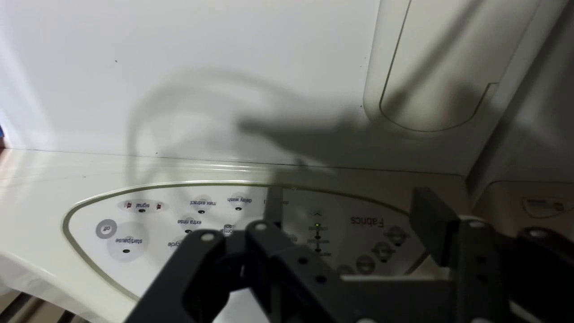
[request] How far does the point at column 421, row 128 lie from the point of view of this shot?
[reply] Roughly 32.6 cm
[request] In this image, which is closer: the point at column 73, row 309 or the point at column 510, row 205?
[reply] The point at column 73, row 309
[request] Which object has the greater depth, the point at column 191, row 46 or the point at column 522, row 144?
[reply] The point at column 522, row 144
